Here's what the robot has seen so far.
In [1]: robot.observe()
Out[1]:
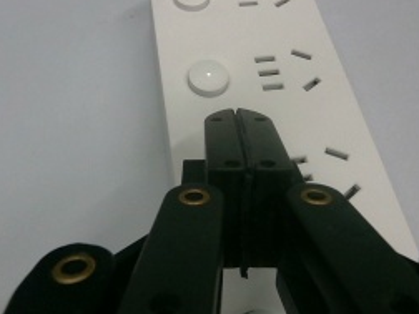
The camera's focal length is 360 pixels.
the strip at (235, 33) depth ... 14.3 cm
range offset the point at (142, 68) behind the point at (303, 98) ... 3.8 cm
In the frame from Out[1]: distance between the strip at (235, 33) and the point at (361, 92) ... 6.9 cm
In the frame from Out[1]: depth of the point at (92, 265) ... 6.1 cm
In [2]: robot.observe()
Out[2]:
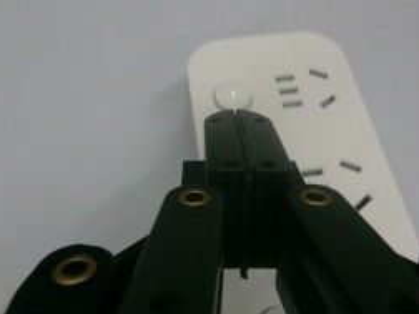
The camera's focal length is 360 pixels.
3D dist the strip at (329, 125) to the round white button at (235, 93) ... 3.9 cm
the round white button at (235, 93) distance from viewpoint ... 14.6 cm
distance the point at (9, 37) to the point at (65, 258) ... 18.7 cm
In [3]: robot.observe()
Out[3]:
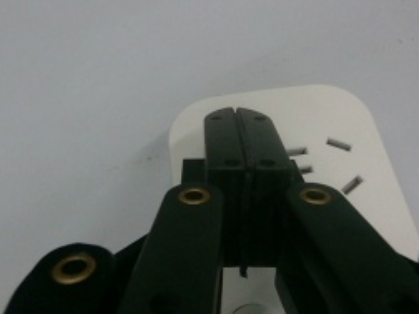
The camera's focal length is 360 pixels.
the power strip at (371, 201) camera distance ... 10.8 cm
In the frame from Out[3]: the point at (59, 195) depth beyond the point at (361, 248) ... 8.1 cm
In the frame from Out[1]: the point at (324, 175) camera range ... 11.7 cm
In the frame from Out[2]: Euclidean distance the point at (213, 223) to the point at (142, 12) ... 17.8 cm
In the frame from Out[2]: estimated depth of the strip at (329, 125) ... 14.0 cm
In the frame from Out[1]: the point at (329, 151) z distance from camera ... 12.3 cm
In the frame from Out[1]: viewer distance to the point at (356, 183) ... 11.6 cm
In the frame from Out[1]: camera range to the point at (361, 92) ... 16.9 cm
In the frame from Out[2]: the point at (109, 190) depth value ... 15.8 cm
